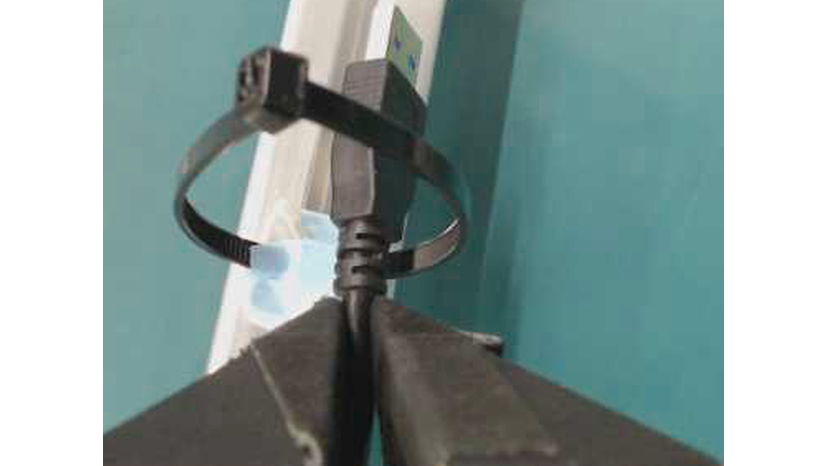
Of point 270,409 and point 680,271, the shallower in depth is point 270,409.
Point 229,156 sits 22.5 cm from the camera.
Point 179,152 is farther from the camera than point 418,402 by 11.0 cm.
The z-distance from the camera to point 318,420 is 10.1 cm.
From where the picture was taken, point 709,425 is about 22.5 cm away.
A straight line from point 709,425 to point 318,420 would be 14.4 cm long.
